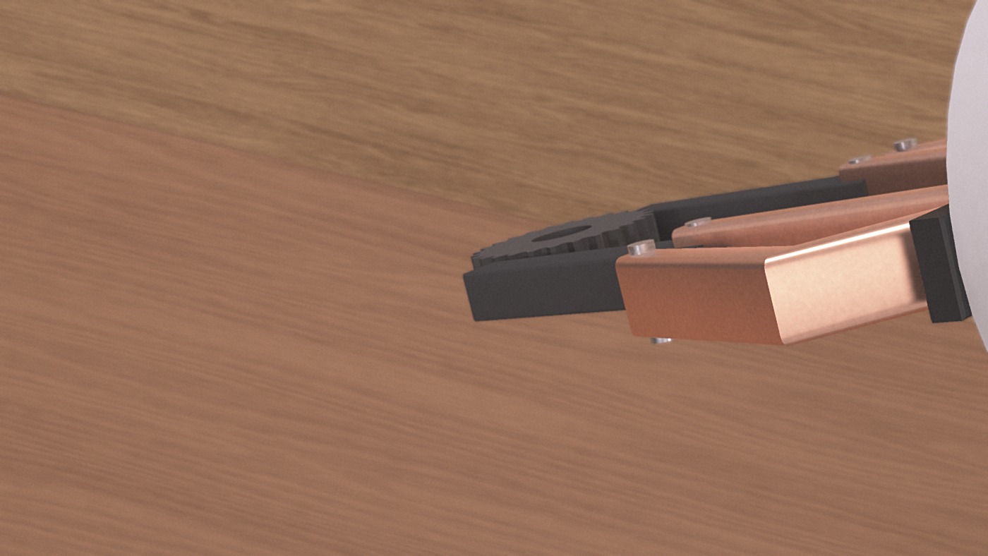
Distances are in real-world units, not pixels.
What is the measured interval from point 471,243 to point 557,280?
0.316m

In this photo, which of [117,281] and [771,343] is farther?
[117,281]

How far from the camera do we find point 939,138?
1.748 meters

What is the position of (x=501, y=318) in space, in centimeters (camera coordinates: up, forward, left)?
(-0.8, 37.0, -0.1)

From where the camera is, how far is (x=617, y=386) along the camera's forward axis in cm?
64.5

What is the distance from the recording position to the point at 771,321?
288 mm

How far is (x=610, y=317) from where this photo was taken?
0.657 meters

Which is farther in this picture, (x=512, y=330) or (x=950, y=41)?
(x=950, y=41)

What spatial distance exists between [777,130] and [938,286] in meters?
1.493

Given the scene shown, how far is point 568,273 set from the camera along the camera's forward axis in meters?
0.352

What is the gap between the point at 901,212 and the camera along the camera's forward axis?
1.001 feet

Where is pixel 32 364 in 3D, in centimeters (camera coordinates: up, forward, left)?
(-2.9, 65.4, 15.2)

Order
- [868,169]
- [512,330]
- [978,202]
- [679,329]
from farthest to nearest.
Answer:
[512,330]
[868,169]
[679,329]
[978,202]

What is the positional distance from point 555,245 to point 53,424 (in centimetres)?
31.4

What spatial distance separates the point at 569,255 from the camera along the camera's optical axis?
1.185 feet

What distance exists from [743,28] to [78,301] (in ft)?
4.006

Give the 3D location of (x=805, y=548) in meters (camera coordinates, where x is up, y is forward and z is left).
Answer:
(-0.085, 0.619, -0.097)

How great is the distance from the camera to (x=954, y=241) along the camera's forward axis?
0.278 metres

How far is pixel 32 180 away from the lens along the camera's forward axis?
26.99 inches

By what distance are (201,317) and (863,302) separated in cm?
40.3

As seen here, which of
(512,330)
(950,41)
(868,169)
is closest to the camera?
(868,169)

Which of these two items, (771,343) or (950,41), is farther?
(950,41)

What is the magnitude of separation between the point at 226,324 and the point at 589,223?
11.13 inches
